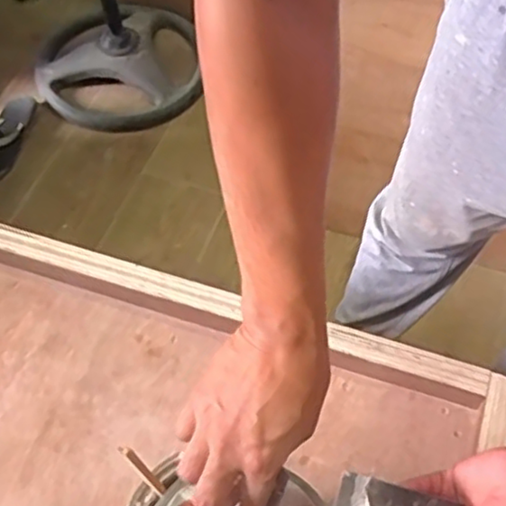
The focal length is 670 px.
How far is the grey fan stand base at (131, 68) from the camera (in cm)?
156.7
